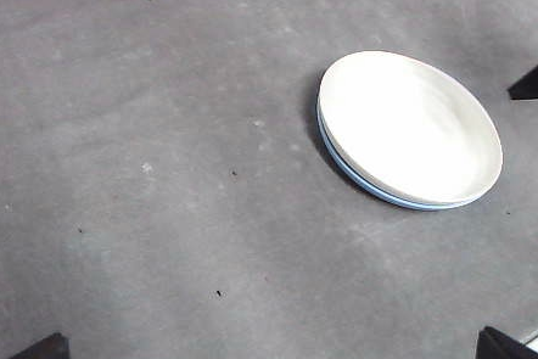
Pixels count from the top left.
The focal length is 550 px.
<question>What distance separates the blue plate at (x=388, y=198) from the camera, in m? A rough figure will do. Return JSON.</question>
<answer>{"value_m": 0.52}</answer>
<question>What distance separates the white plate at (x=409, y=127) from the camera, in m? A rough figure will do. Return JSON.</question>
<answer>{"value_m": 0.59}</answer>
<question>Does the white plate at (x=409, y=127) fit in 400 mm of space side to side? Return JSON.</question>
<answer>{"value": true}</answer>
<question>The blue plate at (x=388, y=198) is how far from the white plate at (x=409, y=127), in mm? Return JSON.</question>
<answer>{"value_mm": 108}</answer>
